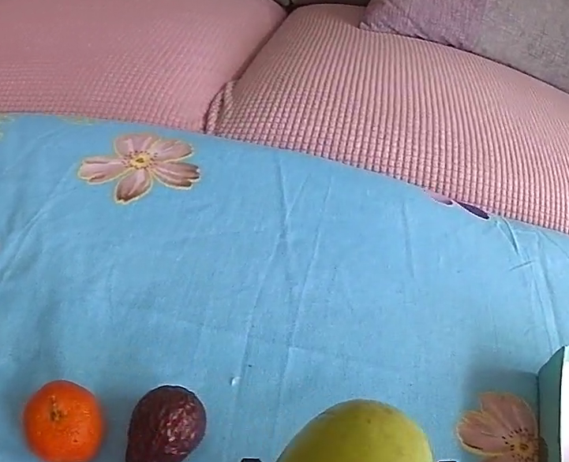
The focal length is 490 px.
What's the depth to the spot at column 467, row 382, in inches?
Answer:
10.0
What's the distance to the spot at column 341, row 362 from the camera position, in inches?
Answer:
9.9
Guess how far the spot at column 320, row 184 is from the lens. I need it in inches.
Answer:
14.0
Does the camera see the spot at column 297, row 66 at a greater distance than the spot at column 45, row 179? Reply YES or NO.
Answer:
YES
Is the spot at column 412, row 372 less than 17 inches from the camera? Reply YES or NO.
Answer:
YES
